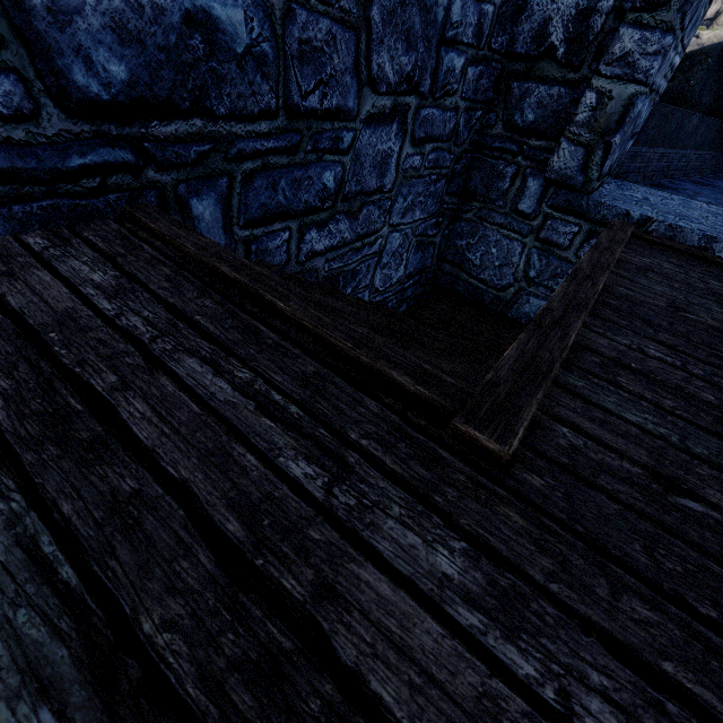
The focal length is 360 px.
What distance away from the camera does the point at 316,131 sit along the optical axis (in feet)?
8.74

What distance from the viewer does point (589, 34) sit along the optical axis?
12.1 feet

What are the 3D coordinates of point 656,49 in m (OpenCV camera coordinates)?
(2.71, -2.87, 3.32)

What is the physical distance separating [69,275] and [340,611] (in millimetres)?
1452

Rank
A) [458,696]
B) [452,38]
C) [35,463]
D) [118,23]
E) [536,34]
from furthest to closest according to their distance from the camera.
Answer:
[536,34] → [452,38] → [118,23] → [35,463] → [458,696]

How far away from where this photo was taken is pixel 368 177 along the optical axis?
3.41 meters

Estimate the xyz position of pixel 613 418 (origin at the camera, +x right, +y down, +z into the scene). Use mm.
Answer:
(868, 196, 1242)

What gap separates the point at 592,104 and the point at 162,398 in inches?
191

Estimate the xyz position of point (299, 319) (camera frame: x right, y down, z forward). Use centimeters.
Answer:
(-22, -15, 131)

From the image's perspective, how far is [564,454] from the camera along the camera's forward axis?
1079mm

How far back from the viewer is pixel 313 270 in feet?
11.3

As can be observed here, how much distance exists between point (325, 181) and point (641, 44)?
127 inches

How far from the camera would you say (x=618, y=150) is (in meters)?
4.23

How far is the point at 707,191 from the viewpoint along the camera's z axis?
679 cm

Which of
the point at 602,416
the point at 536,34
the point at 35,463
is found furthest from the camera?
the point at 536,34

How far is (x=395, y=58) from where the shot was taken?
2.93m

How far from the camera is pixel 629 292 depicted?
214 cm

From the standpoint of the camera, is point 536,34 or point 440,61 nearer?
point 440,61

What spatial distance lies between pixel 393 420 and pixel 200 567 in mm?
593

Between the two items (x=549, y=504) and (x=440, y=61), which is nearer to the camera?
(x=549, y=504)

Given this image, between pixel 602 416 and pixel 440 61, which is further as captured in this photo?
pixel 440 61

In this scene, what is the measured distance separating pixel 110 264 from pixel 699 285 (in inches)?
135

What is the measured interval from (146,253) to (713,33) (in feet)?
285
